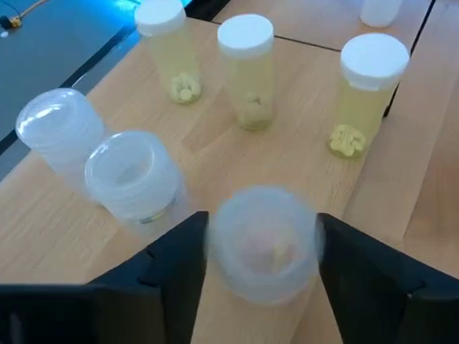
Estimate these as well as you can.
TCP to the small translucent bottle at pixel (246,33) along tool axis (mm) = 62
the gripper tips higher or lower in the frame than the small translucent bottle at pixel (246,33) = lower
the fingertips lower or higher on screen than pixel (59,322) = higher
